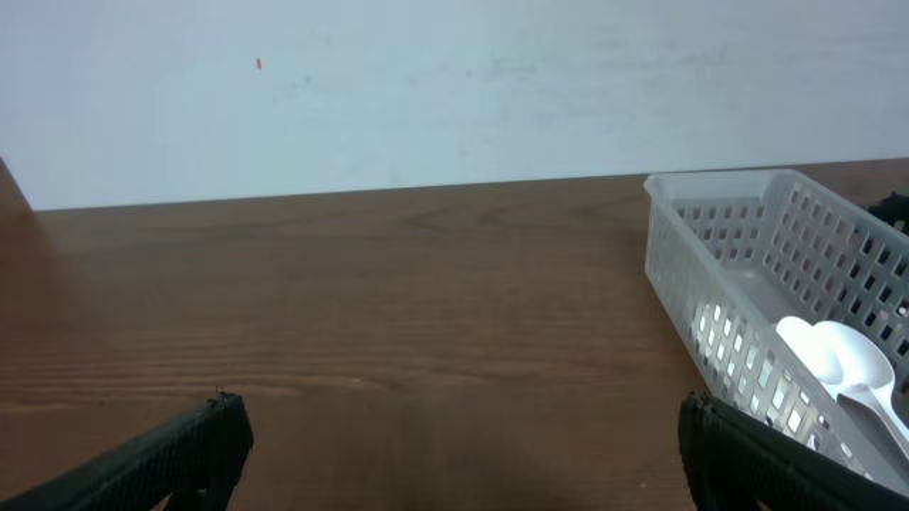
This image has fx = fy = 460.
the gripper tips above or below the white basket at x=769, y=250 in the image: below
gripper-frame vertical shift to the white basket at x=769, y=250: down 4.0 inches
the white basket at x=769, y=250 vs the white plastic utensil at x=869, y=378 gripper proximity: the white plastic utensil
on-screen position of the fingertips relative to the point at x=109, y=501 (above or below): above
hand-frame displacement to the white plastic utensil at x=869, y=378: right 10.0 inches, down 4.7 inches and forward 5.9 inches
